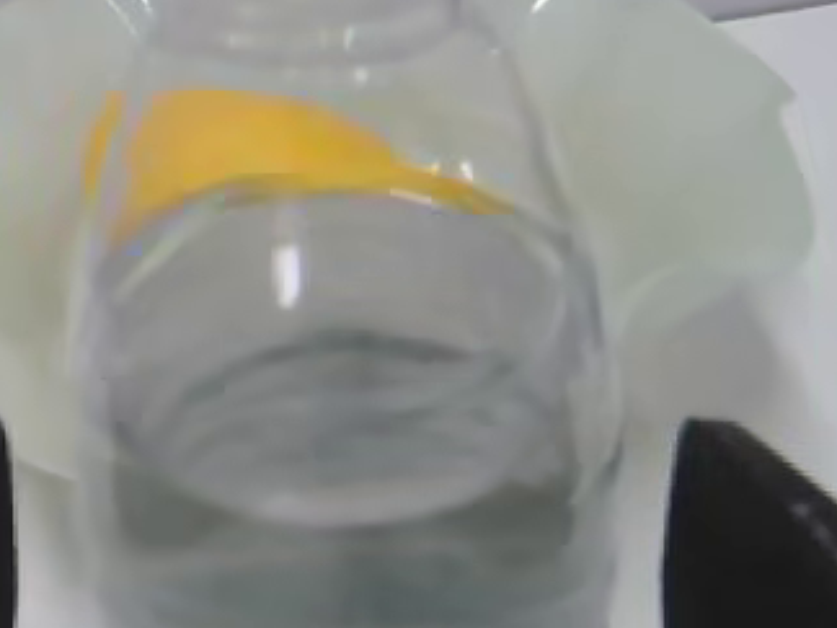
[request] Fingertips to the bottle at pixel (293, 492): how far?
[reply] 12 millimetres.
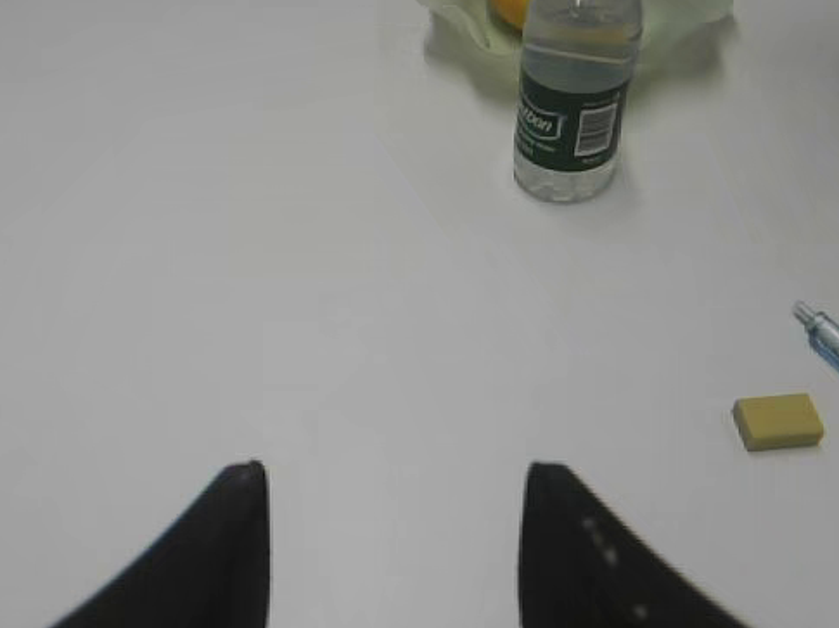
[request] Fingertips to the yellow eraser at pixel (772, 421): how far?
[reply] 313 millimetres.
